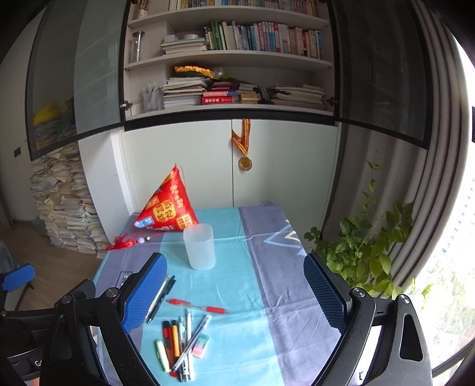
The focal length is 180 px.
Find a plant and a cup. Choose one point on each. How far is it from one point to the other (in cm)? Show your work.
Plant: at (358, 256), depth ≈ 52.2 cm
Cup: at (203, 231), depth ≈ 43.8 cm
Difference in the image plane ≈ 52.7 cm
Depth difference = 52.2 - 43.8 = 8.4 cm
Total distance = √(difference in the image plane² + depth difference²) = √(52.7² + 8.4²) = 53.4 cm
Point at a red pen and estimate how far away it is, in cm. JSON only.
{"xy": [175, 302], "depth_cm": 33.5}
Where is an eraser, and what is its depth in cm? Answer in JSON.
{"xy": [198, 350], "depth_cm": 24.2}
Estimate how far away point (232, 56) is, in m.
0.65
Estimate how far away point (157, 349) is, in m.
0.23
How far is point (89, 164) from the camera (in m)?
0.68
